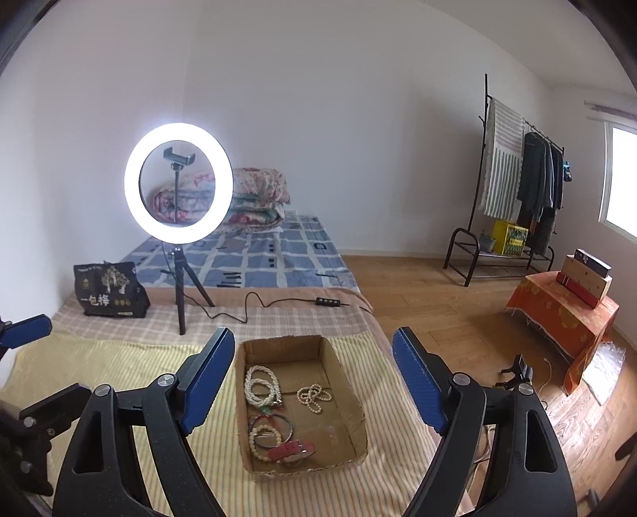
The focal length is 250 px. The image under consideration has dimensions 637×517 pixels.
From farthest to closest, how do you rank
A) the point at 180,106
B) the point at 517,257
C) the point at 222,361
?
the point at 517,257, the point at 180,106, the point at 222,361

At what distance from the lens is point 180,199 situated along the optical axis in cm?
111.0

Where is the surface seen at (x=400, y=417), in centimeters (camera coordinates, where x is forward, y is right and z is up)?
(35.0, 15.3, -26.9)

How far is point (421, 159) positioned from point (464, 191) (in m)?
0.530

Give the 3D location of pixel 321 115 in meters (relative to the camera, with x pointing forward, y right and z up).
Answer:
(1.460, 0.055, 1.018)

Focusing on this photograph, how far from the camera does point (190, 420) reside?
0.204ft

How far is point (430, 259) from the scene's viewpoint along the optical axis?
2004 mm

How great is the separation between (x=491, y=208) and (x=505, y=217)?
225mm

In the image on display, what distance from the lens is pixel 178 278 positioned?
515 mm

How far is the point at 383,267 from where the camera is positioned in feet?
5.777

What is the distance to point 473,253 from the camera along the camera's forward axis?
155.5 centimetres

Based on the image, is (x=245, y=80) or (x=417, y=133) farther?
(x=417, y=133)

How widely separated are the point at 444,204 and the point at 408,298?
0.994 m

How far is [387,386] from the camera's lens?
418mm

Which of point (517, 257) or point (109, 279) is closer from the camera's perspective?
point (109, 279)

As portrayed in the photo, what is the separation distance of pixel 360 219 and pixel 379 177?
35.5cm

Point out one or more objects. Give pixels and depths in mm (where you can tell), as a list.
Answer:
- coiled white bead necklace [260,383]
- cream bead bracelet [260,441]
- red watch strap [289,449]: 246 mm
- striped cloth [118,374]: 347 mm
- shallow cardboard box [303,401]: 380 mm

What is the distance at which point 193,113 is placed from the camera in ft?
4.309
